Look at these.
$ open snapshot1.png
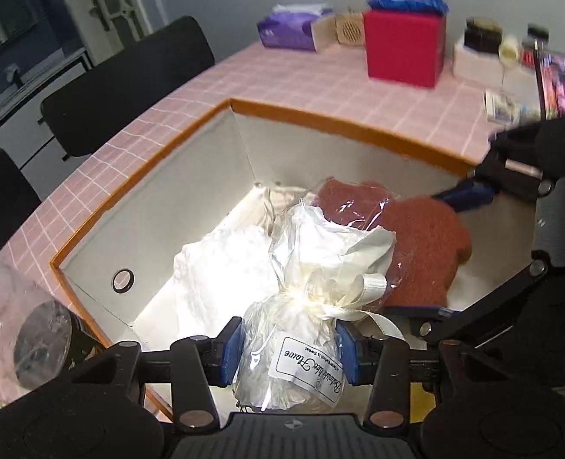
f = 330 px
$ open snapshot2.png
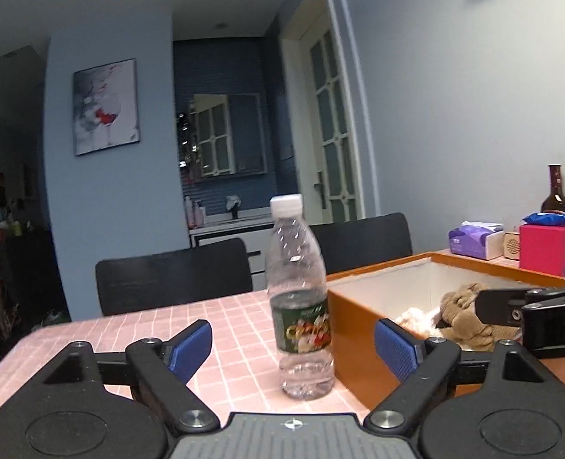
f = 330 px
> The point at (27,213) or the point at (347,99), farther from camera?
I think the point at (27,213).
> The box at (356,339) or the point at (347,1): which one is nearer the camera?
The box at (356,339) is the nearer one.
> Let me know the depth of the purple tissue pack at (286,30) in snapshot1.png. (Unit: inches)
About 23.8 inches from the camera.
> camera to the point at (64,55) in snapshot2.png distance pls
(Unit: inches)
It's about 63.7 inches away.
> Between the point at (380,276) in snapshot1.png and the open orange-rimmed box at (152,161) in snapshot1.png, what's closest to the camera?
The nearer one is the point at (380,276) in snapshot1.png.
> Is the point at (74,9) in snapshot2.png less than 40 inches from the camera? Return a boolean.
False
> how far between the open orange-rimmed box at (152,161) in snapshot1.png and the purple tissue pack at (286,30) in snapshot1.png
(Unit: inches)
approx 20.7 inches
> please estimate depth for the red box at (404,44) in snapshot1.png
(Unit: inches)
About 16.3 inches from the camera.
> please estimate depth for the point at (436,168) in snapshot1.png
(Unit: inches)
7.9 inches or so.
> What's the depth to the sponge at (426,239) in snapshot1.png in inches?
7.0 inches from the camera.
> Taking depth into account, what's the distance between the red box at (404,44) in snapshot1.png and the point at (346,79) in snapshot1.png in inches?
Roughly 4.8 inches in a straight line.
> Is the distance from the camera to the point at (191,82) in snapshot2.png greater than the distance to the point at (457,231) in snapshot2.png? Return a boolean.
True
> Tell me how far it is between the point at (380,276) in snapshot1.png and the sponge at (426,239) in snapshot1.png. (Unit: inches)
My estimate is 2.3 inches.
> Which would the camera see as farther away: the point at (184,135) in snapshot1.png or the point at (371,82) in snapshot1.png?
The point at (371,82) in snapshot1.png, by depth.
